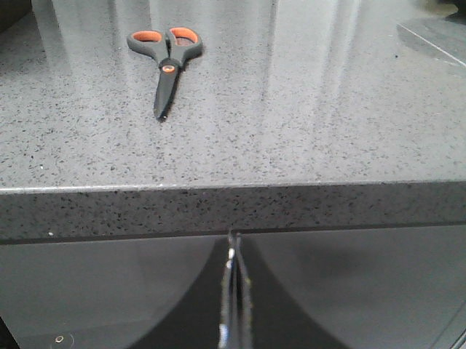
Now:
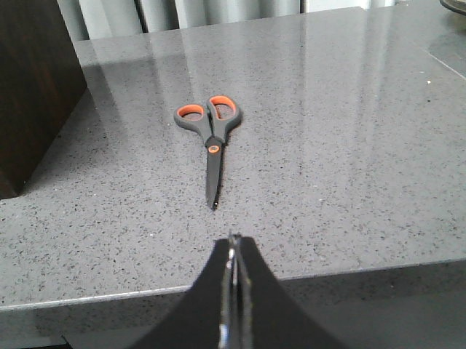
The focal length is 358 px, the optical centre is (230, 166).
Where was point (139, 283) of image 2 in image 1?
[59, 179]
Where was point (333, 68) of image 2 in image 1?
[304, 24]
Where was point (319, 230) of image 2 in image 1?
[277, 147]
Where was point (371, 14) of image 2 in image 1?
out of view
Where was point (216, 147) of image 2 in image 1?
[171, 67]
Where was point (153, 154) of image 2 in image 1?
[97, 69]
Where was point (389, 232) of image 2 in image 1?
[352, 153]
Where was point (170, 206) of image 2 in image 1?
[110, 114]
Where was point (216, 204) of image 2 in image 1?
[165, 117]
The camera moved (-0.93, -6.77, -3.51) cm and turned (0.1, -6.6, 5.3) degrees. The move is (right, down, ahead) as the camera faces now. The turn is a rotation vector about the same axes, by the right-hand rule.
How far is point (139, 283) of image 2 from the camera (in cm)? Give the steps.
In image 1: (59, 179)
Lens distortion: small
With the camera's turn undone = (59, 179) rotated by (-0.1, 6.6, -5.3) degrees = (109, 192)
Parallax in y = 192 − 283 = -91 px
Pixels from centre = 192 − 166 = 26 px
Depth = (focal length × move down − pixels from centre × move ahead) ÷ parallax = (358 × (-6.77) − 26 × (-3.51)) ÷ (-91) = (-2423.66 − (-91.26)) ÷ (-91) = -2332.4 ÷ (-91) = 25.6 cm
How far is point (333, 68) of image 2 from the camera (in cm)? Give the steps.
In image 1: (304, 24)
Lens distortion: small
With the camera's turn undone = (304, 24) rotated by (-0.1, 6.6, -5.3) degrees = (334, 12)
Parallax in y = 12 − 68 = -56 px
Pixels from centre = 12 − 166 = -154 px
Depth = (focal length × move down − pixels from centre × move ahead) ÷ parallax = (358 × (-6.77) − (-154) × (-3.51)) ÷ (-56) = (-2423.66 − 540.54) ÷ (-56) = -2964.2 ÷ (-56) = 52.9 cm
